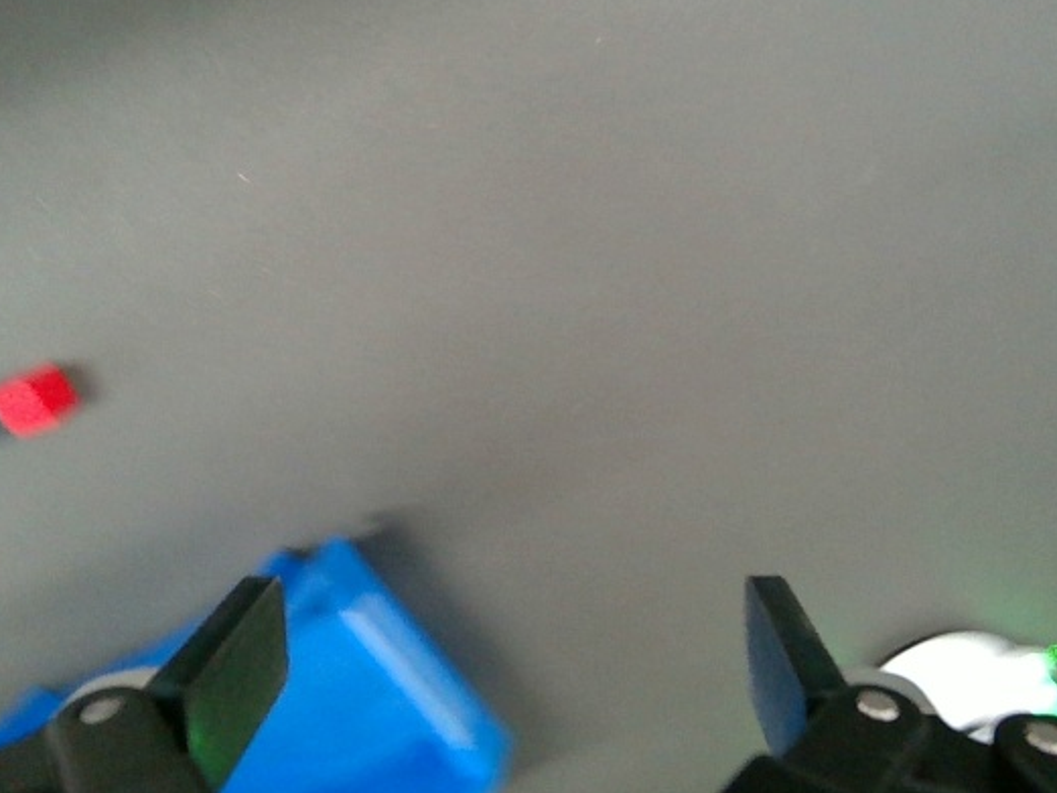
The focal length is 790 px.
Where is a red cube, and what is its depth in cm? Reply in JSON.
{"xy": [29, 404], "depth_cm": 58.6}
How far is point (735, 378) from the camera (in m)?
0.622
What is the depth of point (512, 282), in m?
0.592
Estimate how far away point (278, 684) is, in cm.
14.7
